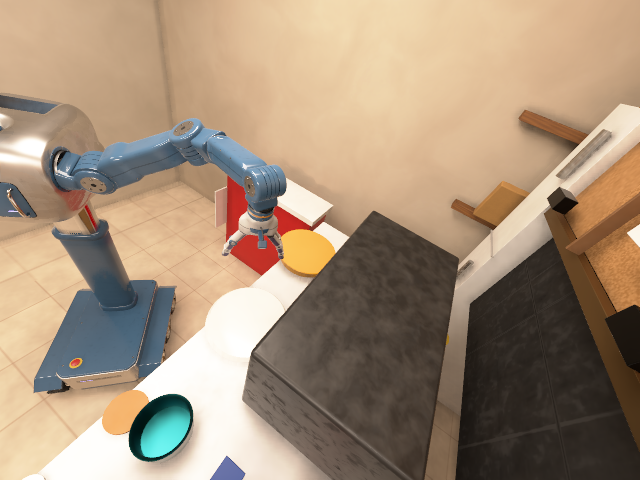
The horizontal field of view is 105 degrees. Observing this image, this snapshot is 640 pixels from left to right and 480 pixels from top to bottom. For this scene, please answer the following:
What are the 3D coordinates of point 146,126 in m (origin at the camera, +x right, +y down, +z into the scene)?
(-1.566, -1.025, 2.205)

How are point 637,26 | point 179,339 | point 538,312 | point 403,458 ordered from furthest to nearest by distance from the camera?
1. point 179,339
2. point 637,26
3. point 538,312
4. point 403,458

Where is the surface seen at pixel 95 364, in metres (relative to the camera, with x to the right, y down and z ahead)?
(-1.119, 0.620, 1.217)

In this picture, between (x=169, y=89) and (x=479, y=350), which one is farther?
(x=169, y=89)

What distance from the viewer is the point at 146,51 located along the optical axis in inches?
75.37

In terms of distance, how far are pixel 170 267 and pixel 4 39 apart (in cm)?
157.3

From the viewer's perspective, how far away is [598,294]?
552mm

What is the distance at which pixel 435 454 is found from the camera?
1567mm

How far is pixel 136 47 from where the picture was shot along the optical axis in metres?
1.850

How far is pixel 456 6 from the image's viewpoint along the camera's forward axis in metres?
1.069

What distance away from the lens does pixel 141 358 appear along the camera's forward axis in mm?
1343

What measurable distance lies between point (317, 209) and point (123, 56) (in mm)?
1856

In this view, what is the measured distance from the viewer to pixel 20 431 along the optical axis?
1172mm

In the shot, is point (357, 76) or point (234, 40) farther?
point (234, 40)

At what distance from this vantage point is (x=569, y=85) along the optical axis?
40.06 inches

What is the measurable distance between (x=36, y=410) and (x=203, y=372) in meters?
1.242

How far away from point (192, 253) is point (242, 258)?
0.432 m

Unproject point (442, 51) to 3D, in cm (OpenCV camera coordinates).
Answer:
(58.3, -89.7, 116.3)

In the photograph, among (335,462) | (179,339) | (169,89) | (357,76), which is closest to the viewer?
(335,462)

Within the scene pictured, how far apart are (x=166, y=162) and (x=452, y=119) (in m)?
1.328

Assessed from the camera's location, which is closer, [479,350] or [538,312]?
[538,312]

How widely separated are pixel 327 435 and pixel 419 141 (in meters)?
1.426

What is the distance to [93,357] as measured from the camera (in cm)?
123.4
